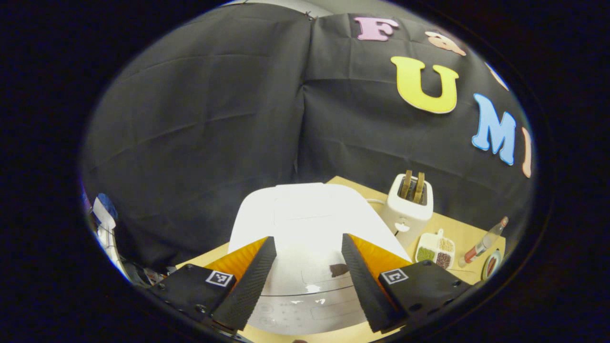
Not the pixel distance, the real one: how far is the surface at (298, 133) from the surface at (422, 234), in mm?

Roughly 734 mm.

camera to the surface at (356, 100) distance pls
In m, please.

It's about 0.570 m away.

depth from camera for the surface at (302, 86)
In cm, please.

Maybe 65.9 cm.

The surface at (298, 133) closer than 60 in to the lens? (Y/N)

Y

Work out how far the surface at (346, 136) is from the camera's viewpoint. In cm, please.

Approximately 67.6 cm.

